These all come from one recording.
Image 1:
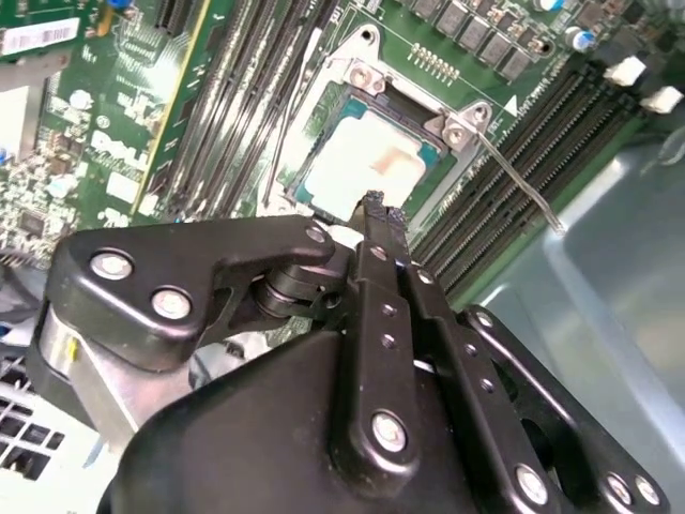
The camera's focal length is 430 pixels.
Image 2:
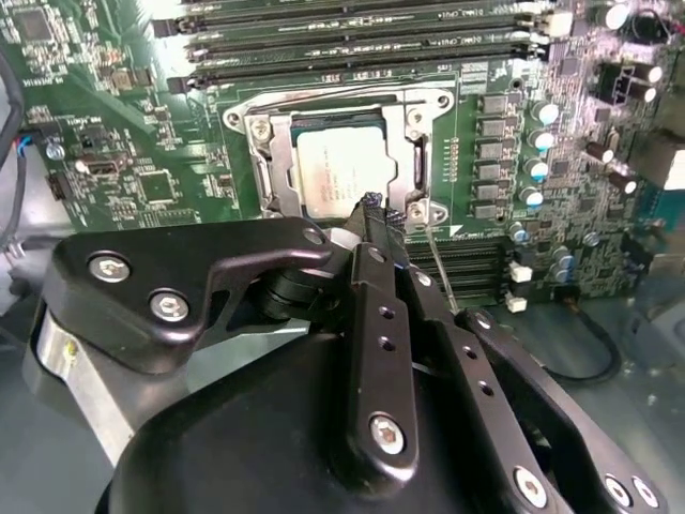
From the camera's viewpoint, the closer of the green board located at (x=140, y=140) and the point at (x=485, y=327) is the point at (x=485, y=327).
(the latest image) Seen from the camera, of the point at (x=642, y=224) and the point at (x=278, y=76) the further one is the point at (x=642, y=224).
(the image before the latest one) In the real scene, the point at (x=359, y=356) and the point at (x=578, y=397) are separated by 11.8 cm, point to point.
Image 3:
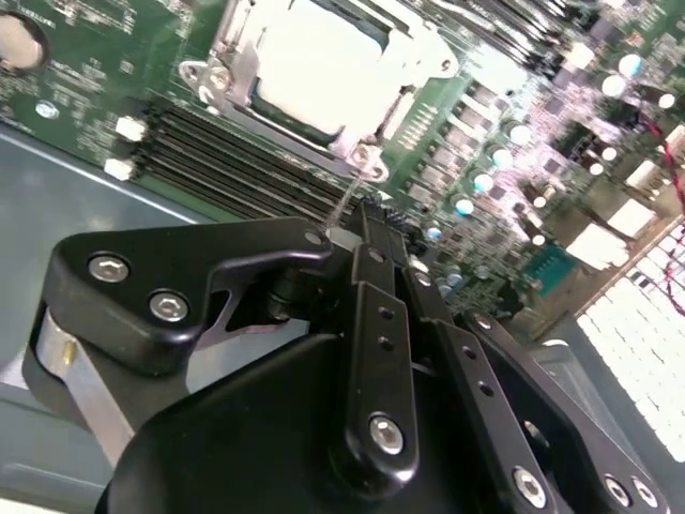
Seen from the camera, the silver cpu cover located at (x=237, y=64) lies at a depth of 17.5 cm.
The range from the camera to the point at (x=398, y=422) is 6.5 cm.
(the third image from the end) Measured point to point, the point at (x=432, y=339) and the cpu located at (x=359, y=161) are 10.4 cm apart.
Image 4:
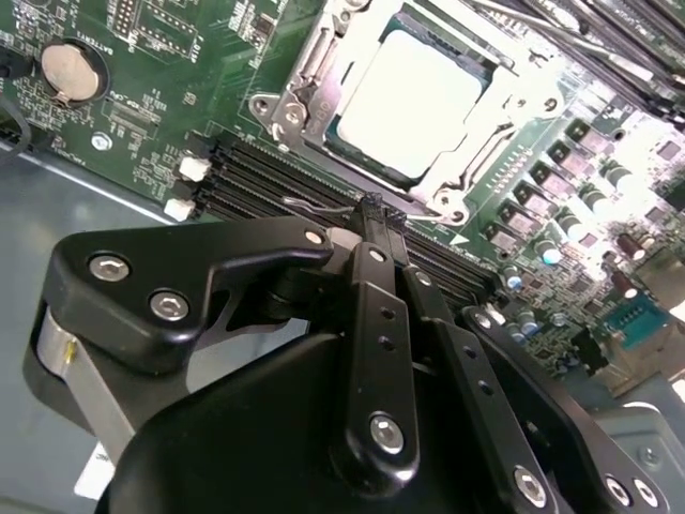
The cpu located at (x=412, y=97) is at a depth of 15.1 cm.
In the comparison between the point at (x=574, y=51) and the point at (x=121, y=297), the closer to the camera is the point at (x=121, y=297).
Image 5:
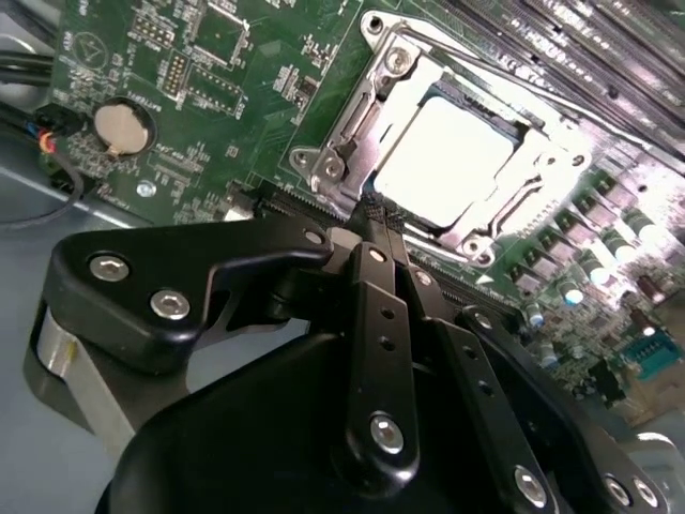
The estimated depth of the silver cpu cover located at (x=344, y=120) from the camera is 15.7 cm.
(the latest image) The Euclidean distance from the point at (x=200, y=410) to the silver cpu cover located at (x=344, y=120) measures 12.2 cm.
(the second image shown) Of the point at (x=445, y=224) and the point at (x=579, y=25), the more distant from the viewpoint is the point at (x=445, y=224).
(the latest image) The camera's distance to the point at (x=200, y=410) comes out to 6.1 cm.
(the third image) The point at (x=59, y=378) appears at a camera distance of 7.7 cm.
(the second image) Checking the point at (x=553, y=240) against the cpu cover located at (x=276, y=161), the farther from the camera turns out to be the point at (x=553, y=240).
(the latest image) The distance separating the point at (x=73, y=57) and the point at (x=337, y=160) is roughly 10.4 cm.
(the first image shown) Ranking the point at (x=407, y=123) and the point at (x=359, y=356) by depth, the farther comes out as the point at (x=407, y=123).
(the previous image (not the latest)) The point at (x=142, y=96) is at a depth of 16.4 cm.
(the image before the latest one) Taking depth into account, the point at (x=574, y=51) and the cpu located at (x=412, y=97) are 5.8 cm apart.
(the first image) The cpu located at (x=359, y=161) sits 18.3 cm from the camera.
